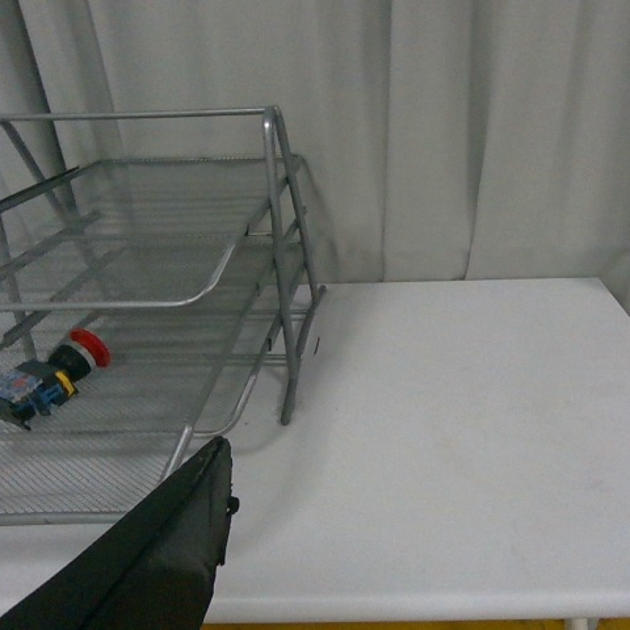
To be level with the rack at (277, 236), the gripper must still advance 39.9 centimetres.
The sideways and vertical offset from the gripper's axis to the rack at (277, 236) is 11.0 centimetres left and 11.1 centimetres down.
